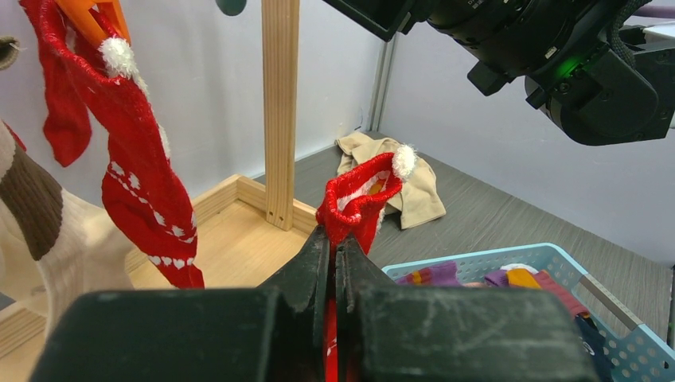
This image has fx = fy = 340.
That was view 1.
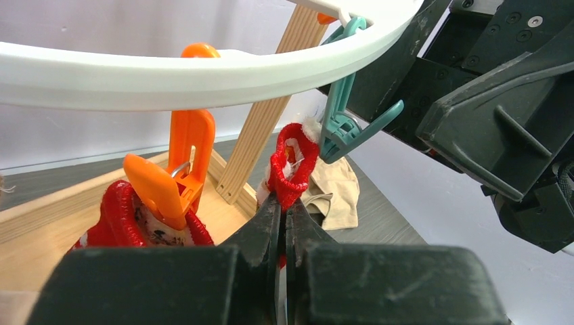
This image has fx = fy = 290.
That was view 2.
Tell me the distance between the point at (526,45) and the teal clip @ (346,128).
roughly 10.8 centimeters

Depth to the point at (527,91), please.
roughly 11.7 centimeters

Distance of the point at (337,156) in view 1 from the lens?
roughly 83.6 centimeters

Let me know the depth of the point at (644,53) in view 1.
roughly 19.1 centimeters

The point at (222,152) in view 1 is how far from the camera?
roughly 66.4 centimeters

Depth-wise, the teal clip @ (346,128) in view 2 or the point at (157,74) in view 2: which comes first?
the point at (157,74) in view 2

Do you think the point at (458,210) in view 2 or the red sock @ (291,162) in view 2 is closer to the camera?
the red sock @ (291,162) in view 2

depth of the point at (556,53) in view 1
roughly 20.3 centimeters

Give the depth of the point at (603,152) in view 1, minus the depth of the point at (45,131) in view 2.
18.7 centimeters

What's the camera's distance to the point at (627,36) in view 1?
roughly 21.3 centimeters

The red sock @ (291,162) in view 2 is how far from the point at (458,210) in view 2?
roughly 76.2 centimeters

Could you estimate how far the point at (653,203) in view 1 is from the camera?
roughly 62.5 centimeters

